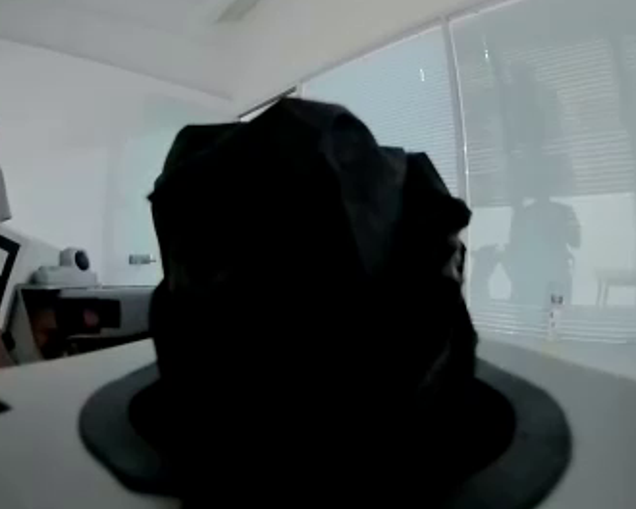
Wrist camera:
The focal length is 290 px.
1. how far away is pixel x=112, y=214 from the camera in this shot
2072 mm.
2. how far away is pixel x=97, y=141 from the camera in this shot
1937 mm.
3. how far away is pixel x=567, y=120 from the camera in this shot
846 mm.
4. how far away is pixel x=556, y=328 from the camera in this shot
986 mm.
5. how far away is pixel x=401, y=135 from the camera in this shot
1412 mm.
6. how far away is pixel x=561, y=319 from the camera in this shot
972 mm.
7. i need the depth for pixel x=571, y=303
942 mm.
